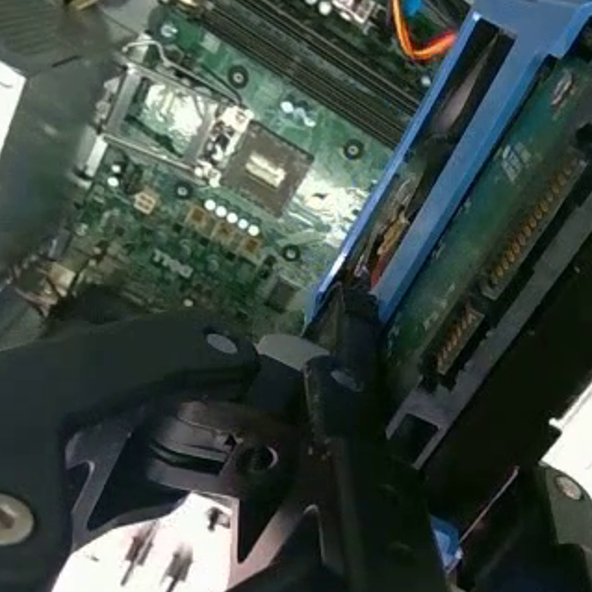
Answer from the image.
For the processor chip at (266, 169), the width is 4.1 cm.
